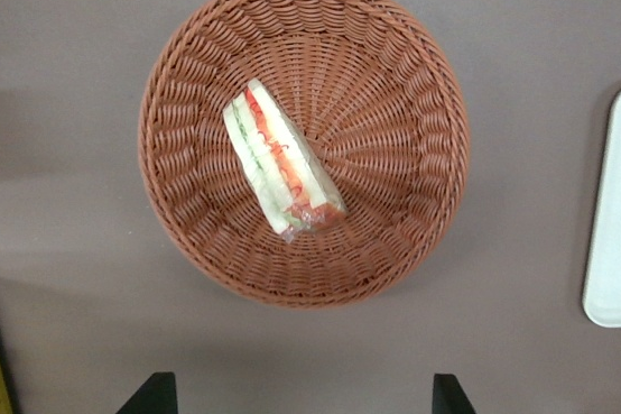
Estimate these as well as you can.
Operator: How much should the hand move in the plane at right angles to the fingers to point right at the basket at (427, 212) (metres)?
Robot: right by 0.096 m; up by 0.037 m
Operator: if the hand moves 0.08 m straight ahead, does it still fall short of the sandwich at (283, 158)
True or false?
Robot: true
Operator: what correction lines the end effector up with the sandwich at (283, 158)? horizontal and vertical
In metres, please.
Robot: left by 0.032 m; up by 0.085 m
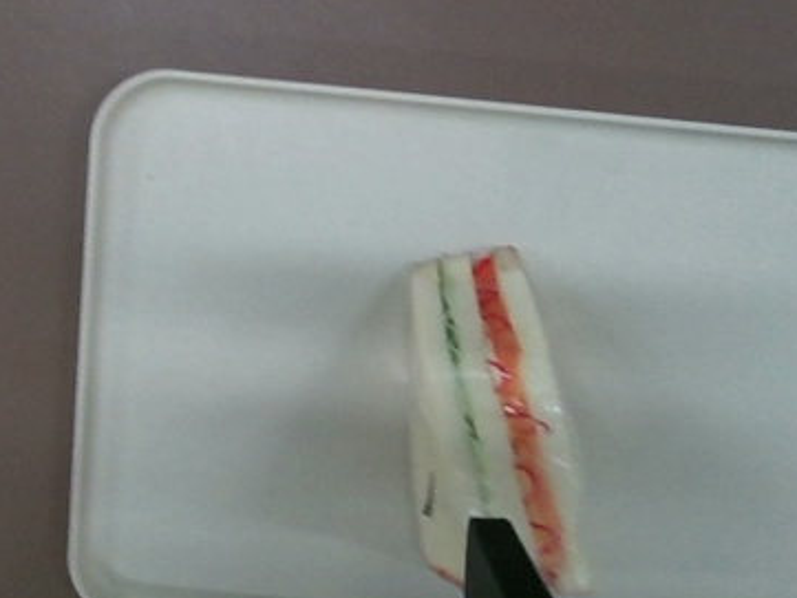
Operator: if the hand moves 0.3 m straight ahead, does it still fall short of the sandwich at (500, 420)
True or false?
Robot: false
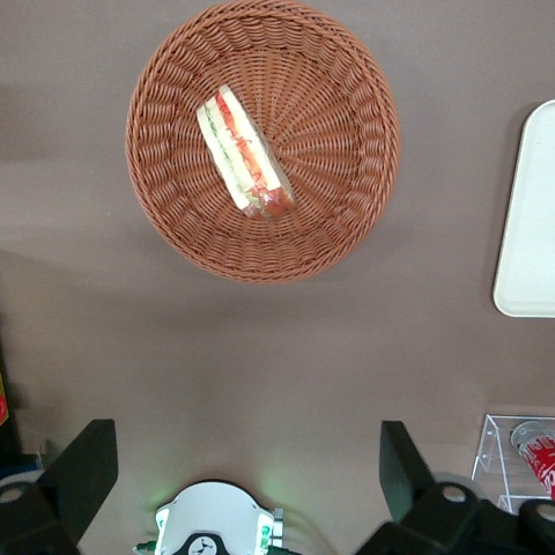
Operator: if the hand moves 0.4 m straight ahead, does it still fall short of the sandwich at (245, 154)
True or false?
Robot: false
